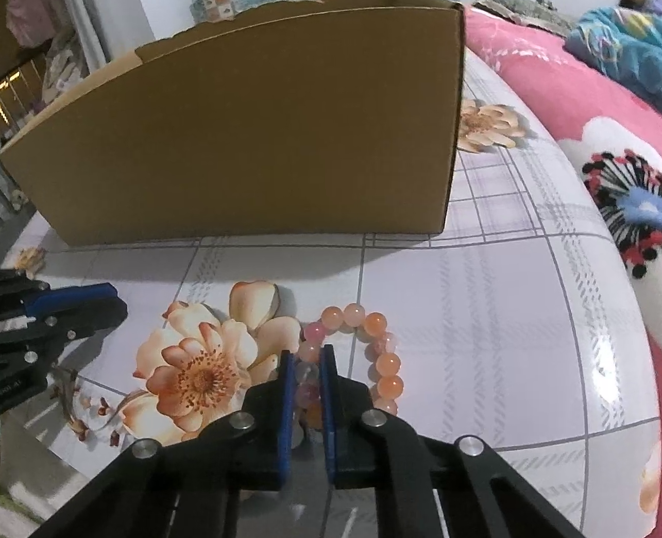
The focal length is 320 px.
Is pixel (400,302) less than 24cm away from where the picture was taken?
Yep.

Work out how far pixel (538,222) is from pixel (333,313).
The direct distance between pixel (538,222) and pixel (333,313) works out to 0.120m.

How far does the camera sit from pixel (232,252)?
Pixel (232,252) sits 0.174m from the camera.

